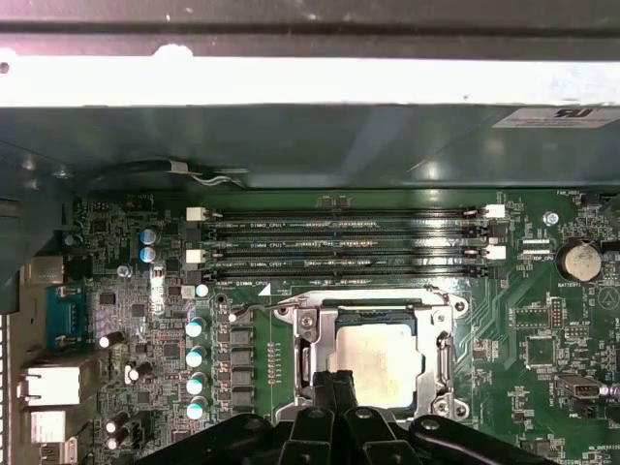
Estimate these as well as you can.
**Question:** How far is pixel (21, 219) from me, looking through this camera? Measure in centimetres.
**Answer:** 13.4 cm.

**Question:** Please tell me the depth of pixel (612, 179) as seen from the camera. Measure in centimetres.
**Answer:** 19.4 cm.

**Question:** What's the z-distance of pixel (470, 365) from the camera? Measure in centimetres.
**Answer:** 20.7 cm.

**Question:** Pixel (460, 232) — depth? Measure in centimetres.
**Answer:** 20.4 cm.

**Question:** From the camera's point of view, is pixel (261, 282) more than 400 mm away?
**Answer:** No.

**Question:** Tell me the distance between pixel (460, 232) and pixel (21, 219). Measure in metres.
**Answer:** 0.195 m.

